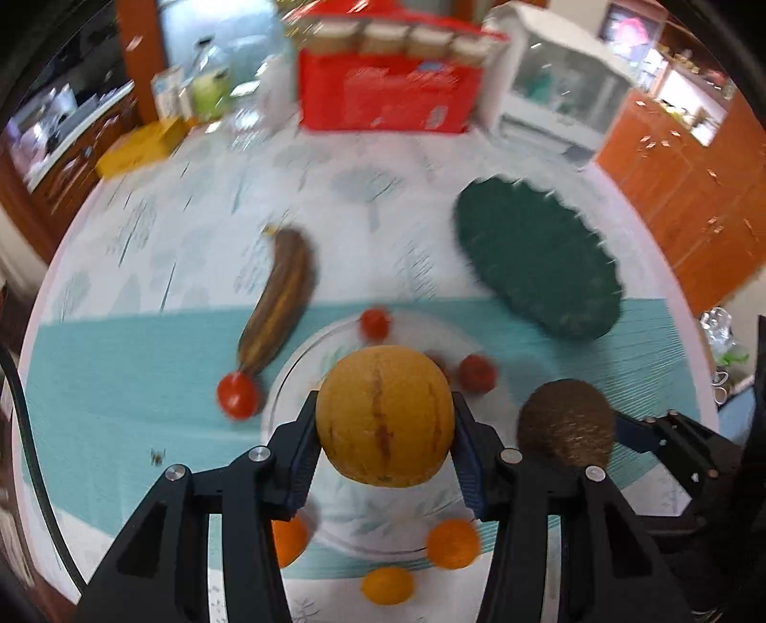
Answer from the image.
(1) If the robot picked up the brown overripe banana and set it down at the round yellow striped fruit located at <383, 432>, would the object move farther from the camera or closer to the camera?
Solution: closer
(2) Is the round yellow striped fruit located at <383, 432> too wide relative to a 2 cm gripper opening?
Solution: yep
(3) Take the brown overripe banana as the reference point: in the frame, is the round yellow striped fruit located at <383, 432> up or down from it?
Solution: down
